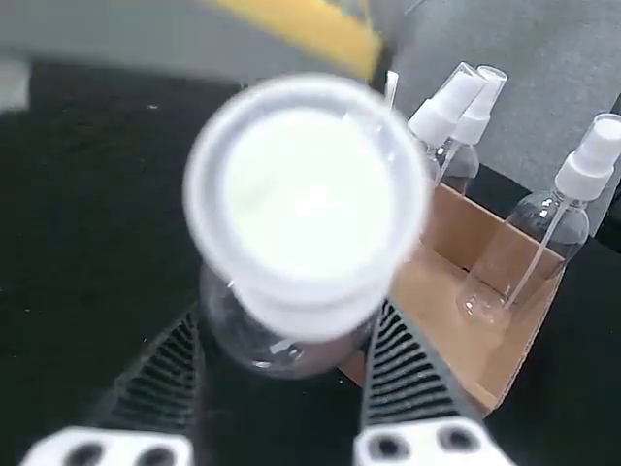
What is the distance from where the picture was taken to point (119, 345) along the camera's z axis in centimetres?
22.9

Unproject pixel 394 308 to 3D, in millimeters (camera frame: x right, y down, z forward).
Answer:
(24, 21, 116)

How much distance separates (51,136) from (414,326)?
0.341m

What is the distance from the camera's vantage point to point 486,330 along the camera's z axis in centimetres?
28.8

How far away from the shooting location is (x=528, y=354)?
0.282 meters

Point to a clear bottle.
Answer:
[255,343]

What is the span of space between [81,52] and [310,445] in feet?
1.459

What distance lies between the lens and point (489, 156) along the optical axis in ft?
1.821

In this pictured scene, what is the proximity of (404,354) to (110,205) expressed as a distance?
0.849 feet

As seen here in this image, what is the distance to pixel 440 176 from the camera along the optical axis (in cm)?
28.4

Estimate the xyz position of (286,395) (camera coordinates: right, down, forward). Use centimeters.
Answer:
(-0.9, 8.6, 22.8)

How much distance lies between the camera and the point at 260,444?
20.7cm

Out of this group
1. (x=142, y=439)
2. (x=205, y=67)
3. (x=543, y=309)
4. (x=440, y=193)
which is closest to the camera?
(x=142, y=439)

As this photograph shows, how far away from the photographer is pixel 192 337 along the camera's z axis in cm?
11.0

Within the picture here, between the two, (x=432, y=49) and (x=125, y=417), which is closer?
(x=125, y=417)

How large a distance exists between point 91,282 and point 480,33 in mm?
484

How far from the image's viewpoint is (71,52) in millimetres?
455

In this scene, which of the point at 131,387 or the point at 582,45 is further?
the point at 582,45
